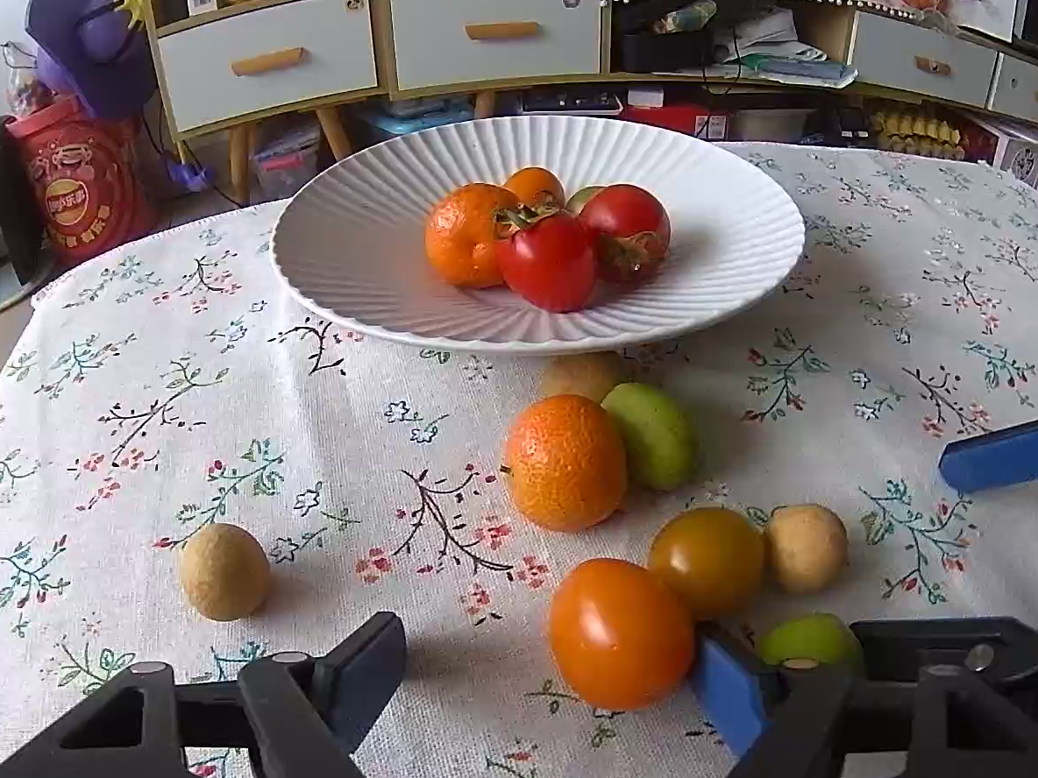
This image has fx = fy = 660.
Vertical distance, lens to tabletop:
148mm
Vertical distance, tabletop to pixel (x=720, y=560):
20mm
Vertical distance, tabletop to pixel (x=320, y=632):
0mm
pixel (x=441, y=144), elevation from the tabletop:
37mm
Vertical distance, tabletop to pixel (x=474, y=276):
20mm
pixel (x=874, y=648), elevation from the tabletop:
17mm
